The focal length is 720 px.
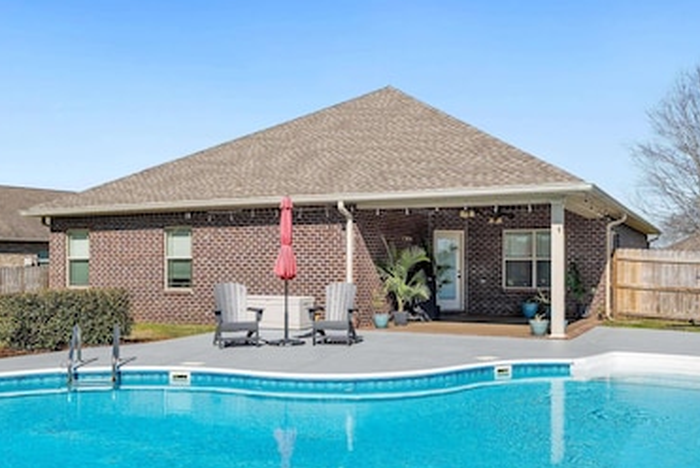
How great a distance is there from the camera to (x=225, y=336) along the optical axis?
14079 millimetres

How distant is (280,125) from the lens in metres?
22.0

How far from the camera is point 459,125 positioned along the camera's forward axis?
1937cm

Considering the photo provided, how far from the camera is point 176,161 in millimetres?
21276

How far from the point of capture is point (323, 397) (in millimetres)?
9590

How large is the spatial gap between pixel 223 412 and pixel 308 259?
7996 millimetres

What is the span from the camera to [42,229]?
33090mm

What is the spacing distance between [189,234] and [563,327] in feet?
31.3

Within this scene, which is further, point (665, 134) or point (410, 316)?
point (665, 134)

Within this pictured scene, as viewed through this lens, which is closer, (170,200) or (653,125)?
(170,200)

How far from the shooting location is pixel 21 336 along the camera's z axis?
13.4 metres

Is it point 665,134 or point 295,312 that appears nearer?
point 295,312

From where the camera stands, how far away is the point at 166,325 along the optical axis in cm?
1841

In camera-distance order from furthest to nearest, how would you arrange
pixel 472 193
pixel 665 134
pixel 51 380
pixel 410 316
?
pixel 665 134 > pixel 410 316 > pixel 472 193 > pixel 51 380

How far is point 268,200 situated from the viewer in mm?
16628

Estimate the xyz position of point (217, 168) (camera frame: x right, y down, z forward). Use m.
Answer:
(-3.56, -1.75, 19.87)

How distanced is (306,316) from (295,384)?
19.5 ft

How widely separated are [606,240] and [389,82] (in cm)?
818

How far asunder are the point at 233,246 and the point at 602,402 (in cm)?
1072

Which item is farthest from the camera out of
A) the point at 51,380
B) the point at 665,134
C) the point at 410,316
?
the point at 665,134

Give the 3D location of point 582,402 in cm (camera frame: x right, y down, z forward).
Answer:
(306, 223, 933)

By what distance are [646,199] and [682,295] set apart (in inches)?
528

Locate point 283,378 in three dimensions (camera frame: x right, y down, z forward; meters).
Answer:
(-0.93, 2.04, 10.19)
